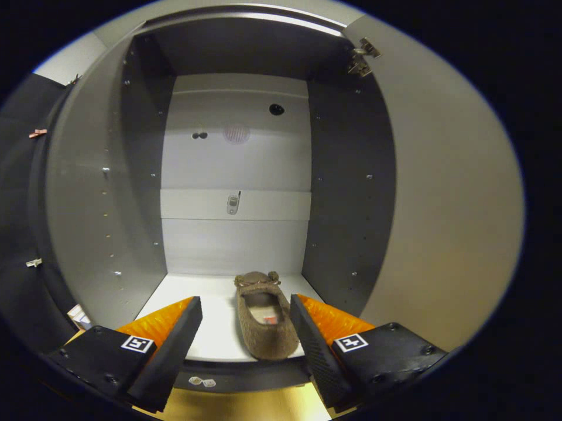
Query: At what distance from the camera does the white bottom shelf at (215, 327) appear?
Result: about 23.3 centimetres
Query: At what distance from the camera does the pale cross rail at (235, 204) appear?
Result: about 42.3 centimetres
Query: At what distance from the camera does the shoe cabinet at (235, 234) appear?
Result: about 43.2 centimetres
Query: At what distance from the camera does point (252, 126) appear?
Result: about 41.4 centimetres
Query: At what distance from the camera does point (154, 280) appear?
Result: about 31.2 centimetres
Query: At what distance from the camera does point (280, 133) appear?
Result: about 43.2 centimetres
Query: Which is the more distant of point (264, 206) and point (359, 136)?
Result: point (264, 206)
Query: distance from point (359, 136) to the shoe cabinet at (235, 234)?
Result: about 34.5 centimetres
